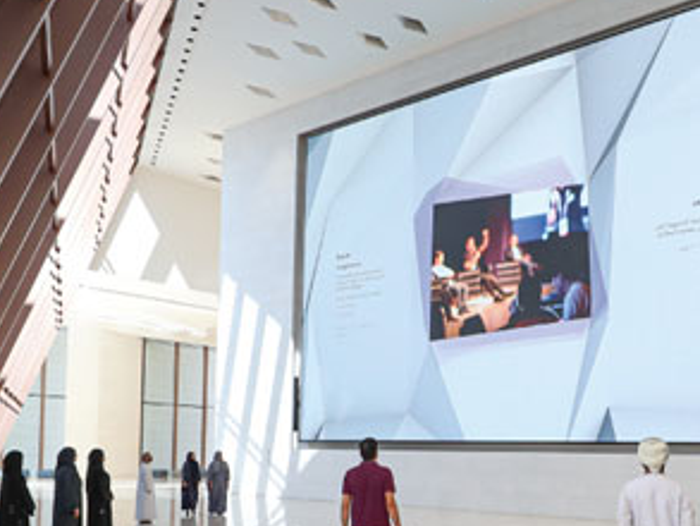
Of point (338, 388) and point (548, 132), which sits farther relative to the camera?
point (338, 388)

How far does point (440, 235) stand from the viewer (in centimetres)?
2406

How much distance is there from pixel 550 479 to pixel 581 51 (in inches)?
328

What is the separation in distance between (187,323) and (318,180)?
14.0m

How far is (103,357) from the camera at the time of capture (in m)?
44.0

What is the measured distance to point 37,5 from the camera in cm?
913

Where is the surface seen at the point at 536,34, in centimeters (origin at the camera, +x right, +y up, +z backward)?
(379, 464, -2259)

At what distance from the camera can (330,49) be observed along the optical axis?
83.4ft

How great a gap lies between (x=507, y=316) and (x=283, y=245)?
27.9 feet

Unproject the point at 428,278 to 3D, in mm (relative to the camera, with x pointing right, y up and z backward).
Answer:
(1748, -356, -24263)

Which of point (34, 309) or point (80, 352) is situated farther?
point (80, 352)

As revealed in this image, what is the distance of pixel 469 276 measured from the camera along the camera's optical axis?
23.2 meters

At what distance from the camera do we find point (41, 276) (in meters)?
21.4

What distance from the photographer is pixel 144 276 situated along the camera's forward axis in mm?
36291

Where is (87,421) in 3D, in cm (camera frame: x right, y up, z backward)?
(-1046, -632, -4272)

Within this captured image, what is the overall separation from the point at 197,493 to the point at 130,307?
15128 mm

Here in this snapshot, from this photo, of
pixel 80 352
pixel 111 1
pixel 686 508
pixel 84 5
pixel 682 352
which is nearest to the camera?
pixel 686 508

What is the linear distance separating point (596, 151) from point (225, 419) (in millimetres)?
13945

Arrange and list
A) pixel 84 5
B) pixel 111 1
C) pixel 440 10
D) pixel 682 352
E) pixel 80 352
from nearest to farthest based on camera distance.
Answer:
pixel 84 5 → pixel 111 1 → pixel 682 352 → pixel 440 10 → pixel 80 352

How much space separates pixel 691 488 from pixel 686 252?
4.07 meters

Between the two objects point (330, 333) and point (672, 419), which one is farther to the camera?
point (330, 333)

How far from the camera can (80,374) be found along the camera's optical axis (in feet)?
143

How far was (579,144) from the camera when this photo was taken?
21304mm
